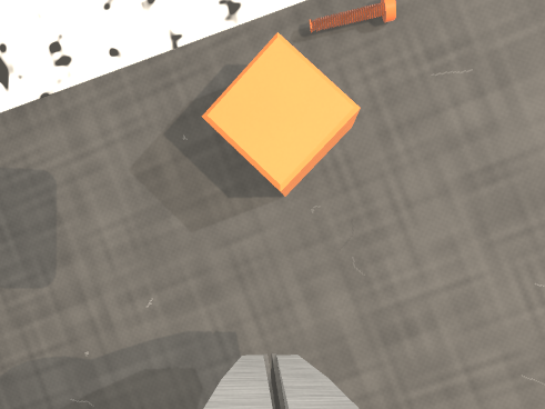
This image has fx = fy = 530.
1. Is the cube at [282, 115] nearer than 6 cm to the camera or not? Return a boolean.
False
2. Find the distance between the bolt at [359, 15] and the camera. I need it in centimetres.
16.2 cm
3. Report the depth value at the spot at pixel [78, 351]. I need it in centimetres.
16.9 cm
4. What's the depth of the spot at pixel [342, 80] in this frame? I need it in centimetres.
16.7 cm
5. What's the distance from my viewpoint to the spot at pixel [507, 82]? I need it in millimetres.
163 mm
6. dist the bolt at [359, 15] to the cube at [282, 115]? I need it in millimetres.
46 mm
